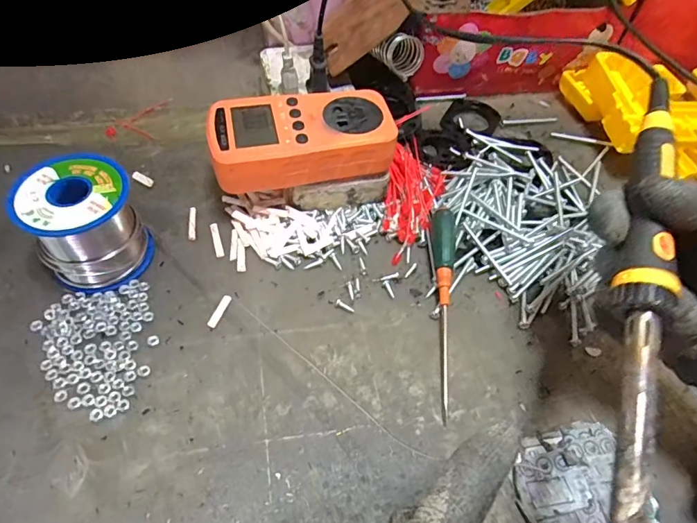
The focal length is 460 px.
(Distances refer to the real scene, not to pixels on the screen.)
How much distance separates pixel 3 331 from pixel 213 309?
12.6cm

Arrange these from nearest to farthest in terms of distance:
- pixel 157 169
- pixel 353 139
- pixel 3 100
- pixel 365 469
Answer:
pixel 365 469 < pixel 353 139 < pixel 157 169 < pixel 3 100

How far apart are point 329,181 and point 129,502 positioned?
23.0 cm

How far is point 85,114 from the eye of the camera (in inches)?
16.07

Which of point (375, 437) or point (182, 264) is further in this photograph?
point (182, 264)

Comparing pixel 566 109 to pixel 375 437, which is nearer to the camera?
pixel 375 437

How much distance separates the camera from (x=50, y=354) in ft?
0.883

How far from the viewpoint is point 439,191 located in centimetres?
36.0

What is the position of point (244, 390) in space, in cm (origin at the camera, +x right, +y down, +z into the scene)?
(-6.2, 7.7, 27.0)

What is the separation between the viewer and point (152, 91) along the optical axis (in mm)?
440

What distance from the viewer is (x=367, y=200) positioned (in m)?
0.357

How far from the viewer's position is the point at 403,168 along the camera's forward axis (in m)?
0.369

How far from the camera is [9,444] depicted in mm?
241

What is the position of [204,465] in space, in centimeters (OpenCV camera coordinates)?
(-7.7, 10.9, 24.4)

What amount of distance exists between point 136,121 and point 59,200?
169mm

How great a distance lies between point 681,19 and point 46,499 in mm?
636

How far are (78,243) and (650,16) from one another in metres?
0.561

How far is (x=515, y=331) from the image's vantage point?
12.21 inches

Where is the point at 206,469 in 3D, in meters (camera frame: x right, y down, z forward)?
(-0.076, 0.111, 0.243)

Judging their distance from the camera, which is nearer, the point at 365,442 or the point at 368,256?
the point at 365,442

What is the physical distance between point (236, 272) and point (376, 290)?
0.099 metres

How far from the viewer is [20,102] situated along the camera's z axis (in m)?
0.413

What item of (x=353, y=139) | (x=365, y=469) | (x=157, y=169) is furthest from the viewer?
(x=157, y=169)
